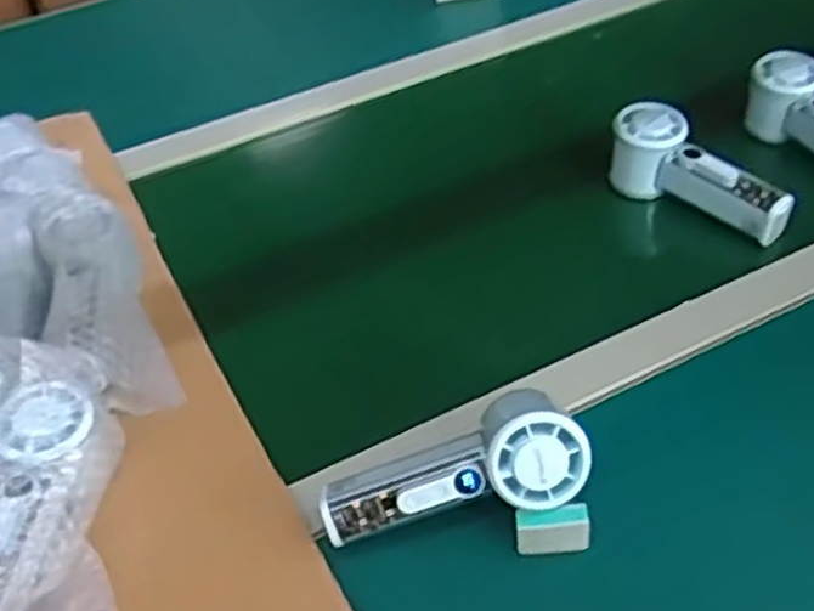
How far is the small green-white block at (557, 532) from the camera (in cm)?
52.7
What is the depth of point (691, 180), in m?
0.710
